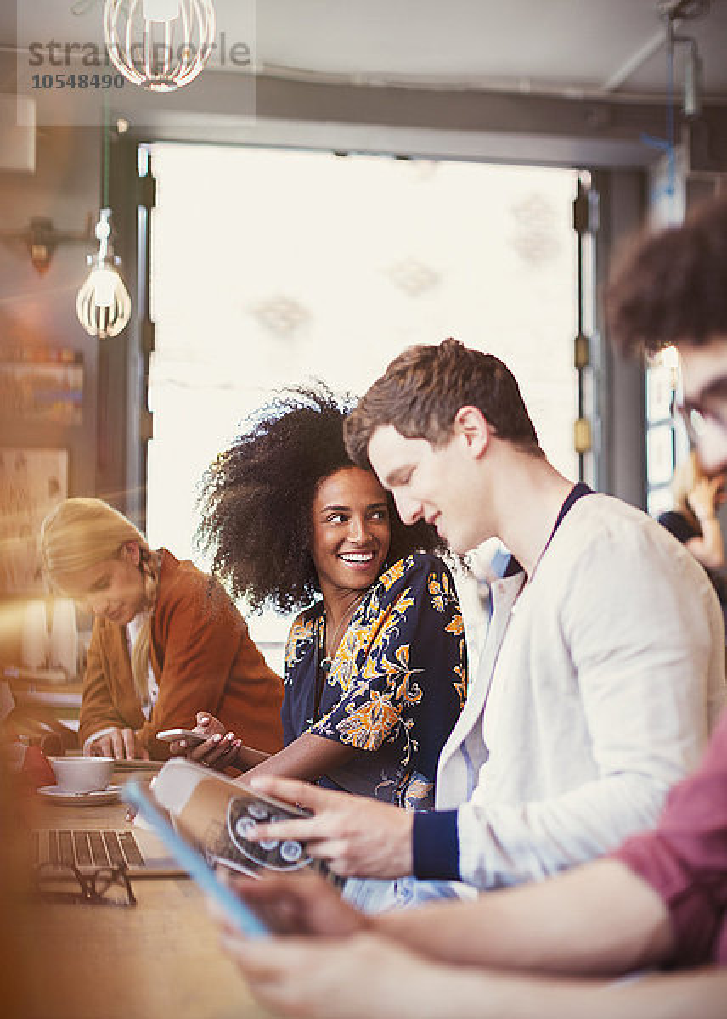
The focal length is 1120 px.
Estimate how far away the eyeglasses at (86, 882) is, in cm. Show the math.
Edge pixels: (37, 882), (132, 887)
Real size ~ 10.8 cm
Apparent size = sqrt((132 - 37)**2 + (887 - 882)**2) = 95 px
Depth = focal length * real size / apparent size = 1120 * 10.8 / 95 = 127.3 cm
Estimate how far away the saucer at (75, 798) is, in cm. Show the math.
Edge pixels: (39, 796), (120, 795)
Real size ~ 13.0 cm
Apparent size = sqrt((120 - 39)**2 + (796 - 795)**2) = 81 px
Depth = focal length * real size / apparent size = 1120 * 13.0 / 81 = 179.8 cm
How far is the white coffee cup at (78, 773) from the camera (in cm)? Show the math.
Edge pixels: (51, 767), (114, 767)
Real size ~ 10.2 cm
Apparent size = 114 - 51 = 63 px
Depth = focal length * real size / apparent size = 1120 * 10.2 / 63 = 181.3 cm
